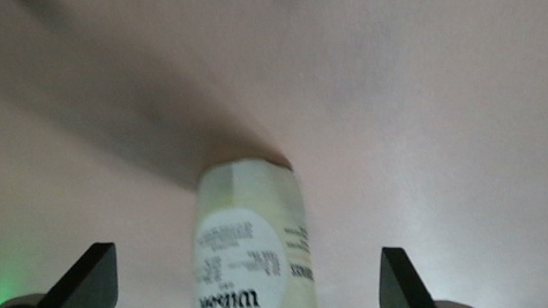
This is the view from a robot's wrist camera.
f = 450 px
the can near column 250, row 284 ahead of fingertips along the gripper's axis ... 7.7 centimeters.
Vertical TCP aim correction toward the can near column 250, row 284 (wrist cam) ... Down.
